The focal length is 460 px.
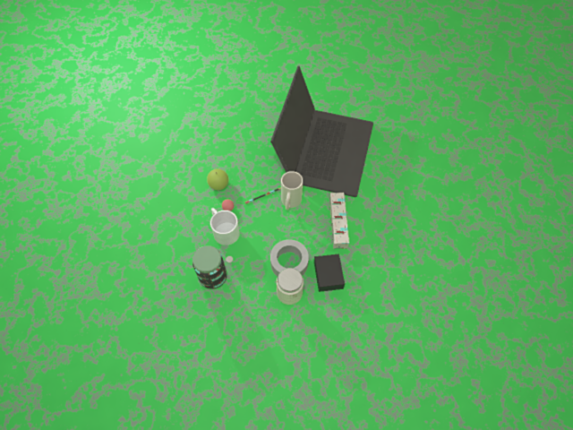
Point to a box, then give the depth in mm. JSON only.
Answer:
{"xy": [329, 272], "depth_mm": 1350}

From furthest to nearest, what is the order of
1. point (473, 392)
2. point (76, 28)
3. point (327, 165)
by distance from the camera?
point (76, 28)
point (327, 165)
point (473, 392)

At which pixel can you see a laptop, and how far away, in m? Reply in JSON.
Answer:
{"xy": [320, 142], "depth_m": 1.628}

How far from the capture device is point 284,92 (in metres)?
1.764

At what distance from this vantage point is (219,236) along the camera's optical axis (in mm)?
1394

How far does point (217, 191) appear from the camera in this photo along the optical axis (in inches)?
60.60

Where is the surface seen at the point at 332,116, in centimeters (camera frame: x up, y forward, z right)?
(36.4, 168.9, 17.1)

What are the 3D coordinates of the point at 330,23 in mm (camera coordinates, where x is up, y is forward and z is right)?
(825, 1965, 191)

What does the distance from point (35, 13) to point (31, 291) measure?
4.313 ft

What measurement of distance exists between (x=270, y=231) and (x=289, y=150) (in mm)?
275

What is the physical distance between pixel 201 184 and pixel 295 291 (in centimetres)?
52.9

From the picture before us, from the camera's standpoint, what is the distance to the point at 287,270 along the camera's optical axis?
1280 mm

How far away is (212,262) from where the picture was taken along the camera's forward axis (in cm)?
126.5

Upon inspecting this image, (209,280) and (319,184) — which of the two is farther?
(319,184)

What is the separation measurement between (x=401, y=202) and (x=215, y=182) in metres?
0.622

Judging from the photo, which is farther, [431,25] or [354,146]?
[431,25]

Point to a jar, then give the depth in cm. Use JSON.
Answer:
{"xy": [209, 267], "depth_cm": 125.7}

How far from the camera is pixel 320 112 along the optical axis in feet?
5.575

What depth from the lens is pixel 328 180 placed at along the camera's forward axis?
1549 millimetres

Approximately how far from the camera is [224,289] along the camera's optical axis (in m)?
1.367
